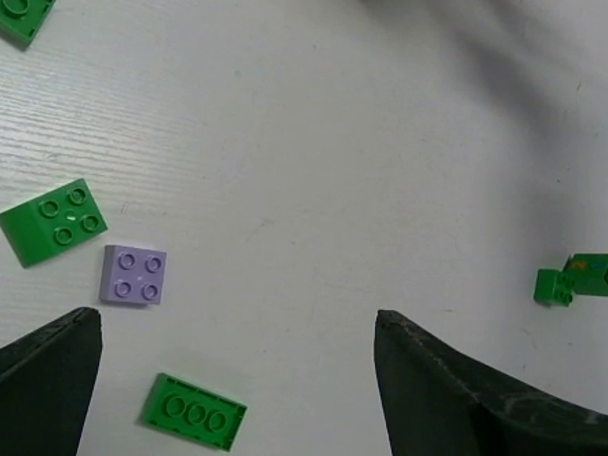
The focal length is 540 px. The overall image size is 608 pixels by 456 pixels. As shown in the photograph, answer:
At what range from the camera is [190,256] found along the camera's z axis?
34.1 centimetres

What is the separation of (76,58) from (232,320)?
18.6cm

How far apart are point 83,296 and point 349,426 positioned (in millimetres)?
228

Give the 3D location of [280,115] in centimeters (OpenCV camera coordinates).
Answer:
(-1.7, -7.9, 38.6)

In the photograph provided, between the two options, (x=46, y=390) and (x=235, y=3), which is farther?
(x=235, y=3)

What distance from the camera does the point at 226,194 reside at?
0.358 metres

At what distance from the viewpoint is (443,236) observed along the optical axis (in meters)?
0.481

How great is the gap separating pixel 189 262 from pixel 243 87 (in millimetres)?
124

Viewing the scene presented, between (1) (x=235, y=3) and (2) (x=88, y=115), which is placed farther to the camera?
(1) (x=235, y=3)

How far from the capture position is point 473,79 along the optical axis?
511mm

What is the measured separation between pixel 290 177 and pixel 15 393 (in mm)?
307

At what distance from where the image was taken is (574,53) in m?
0.611

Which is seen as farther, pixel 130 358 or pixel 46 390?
pixel 130 358

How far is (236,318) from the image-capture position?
1.177 feet

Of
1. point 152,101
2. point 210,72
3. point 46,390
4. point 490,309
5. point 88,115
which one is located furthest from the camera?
point 490,309

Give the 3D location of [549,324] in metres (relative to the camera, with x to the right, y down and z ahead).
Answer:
(0.251, 0.100, 0.573)

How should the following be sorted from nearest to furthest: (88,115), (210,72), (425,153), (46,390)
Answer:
1. (46,390)
2. (88,115)
3. (210,72)
4. (425,153)

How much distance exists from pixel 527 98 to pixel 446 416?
52.8cm

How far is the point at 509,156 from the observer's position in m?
0.539

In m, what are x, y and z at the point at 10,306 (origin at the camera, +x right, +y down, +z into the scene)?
(-0.159, 0.042, 0.277)

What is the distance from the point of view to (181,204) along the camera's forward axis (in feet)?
1.111

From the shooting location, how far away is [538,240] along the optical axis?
564mm

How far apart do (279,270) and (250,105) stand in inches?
4.53
